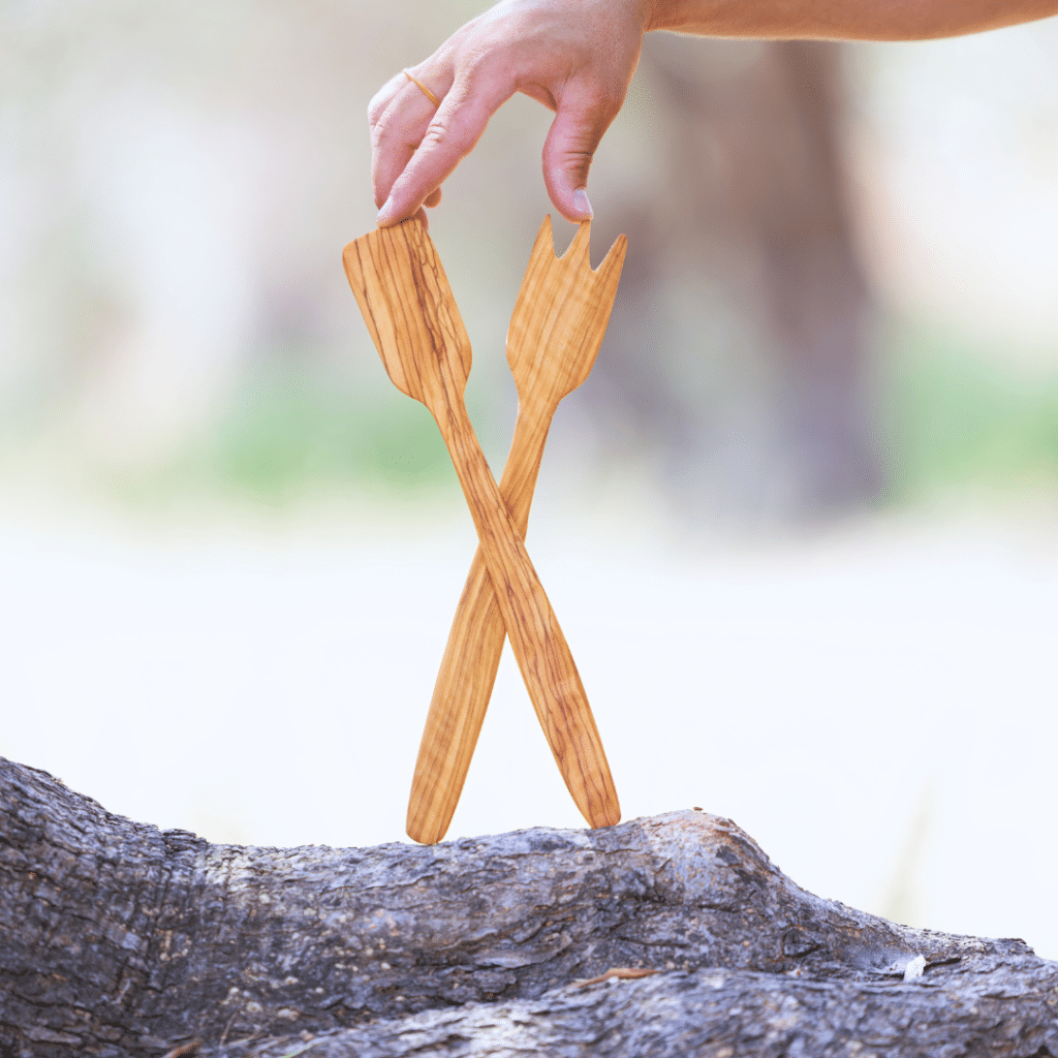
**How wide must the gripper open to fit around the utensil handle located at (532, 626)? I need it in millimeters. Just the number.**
24

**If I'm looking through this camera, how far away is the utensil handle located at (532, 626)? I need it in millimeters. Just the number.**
647

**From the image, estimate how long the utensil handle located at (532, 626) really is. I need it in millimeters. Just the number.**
216

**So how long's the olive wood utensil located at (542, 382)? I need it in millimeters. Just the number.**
296

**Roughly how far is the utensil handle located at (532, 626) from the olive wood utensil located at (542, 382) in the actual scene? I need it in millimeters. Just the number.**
113

